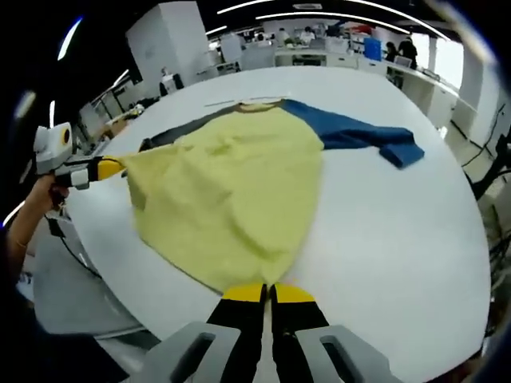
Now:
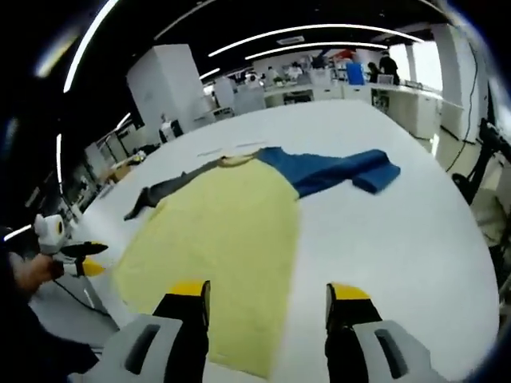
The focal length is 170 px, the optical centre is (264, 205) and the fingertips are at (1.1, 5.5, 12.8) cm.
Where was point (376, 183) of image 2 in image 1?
[402, 158]
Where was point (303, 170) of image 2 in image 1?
[331, 125]
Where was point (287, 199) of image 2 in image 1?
[313, 147]
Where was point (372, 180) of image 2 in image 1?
[399, 155]
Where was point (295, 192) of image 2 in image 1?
[320, 143]
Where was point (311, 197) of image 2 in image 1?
[337, 152]
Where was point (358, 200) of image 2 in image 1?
[382, 169]
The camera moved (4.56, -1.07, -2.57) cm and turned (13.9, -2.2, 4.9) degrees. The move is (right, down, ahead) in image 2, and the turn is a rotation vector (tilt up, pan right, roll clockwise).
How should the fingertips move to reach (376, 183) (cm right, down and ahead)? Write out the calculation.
Match in image 1: (402, 158)
Lens distortion: too large to triangulate
Depth by eye ≈ 22.6 cm
Right of the camera ≈ 17.8 cm
Down from the camera ≈ -3.5 cm
Offset = (right, down, depth) − fingertips = (17.8, -3.5, 22.6) − (1.1, 5.5, 12.8) = (16.7, -9.0, 9.8) cm
Would closing now pinch that exact spot? no
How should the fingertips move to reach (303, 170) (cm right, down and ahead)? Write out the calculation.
Match in image 1: (331, 125)
Lens distortion: too large to triangulate
Depth by eye ≈ 30.3 cm
Right of the camera ≈ 7.3 cm
Down from the camera ≈ -6.5 cm
Offset = (right, down, depth) − fingertips = (7.3, -6.5, 30.3) − (1.1, 5.5, 12.8) = (6.2, -12.0, 17.5) cm
Would closing now pinch that exact spot? no
